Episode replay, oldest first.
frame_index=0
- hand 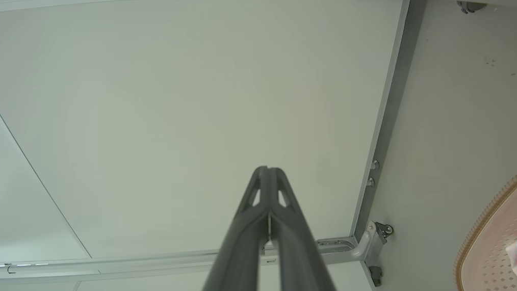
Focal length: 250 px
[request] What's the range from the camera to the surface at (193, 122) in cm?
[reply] 78.8
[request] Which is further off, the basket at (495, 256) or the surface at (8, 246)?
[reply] surface at (8, 246)
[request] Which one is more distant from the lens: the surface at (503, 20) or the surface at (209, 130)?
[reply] surface at (209, 130)
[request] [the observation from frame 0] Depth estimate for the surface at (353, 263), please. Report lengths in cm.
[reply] 97.4
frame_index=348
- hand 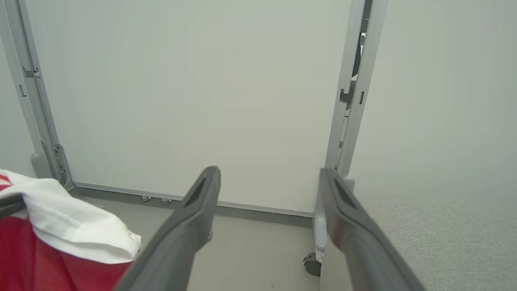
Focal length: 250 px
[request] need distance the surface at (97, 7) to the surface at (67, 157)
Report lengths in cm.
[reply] 55.0
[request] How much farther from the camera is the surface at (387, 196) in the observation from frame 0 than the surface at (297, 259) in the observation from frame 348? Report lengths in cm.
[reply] 16.2
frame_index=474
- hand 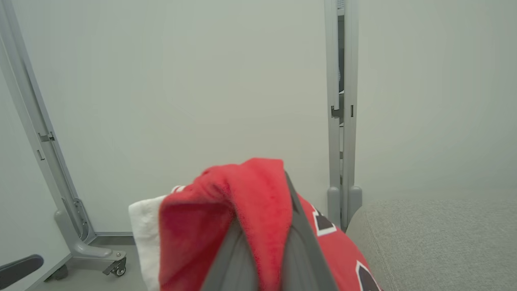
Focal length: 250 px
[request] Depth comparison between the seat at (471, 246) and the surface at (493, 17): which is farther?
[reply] surface at (493, 17)
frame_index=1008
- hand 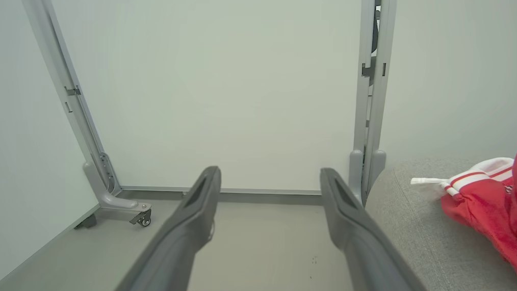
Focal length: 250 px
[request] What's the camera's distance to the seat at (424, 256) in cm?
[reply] 30.7
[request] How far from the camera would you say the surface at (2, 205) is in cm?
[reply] 64.2
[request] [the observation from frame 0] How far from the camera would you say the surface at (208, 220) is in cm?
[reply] 99.6
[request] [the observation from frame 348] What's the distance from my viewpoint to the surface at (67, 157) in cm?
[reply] 92.2
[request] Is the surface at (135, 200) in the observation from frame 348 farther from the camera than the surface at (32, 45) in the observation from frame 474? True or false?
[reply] True
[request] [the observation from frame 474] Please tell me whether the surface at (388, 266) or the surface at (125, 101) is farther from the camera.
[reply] surface at (125, 101)
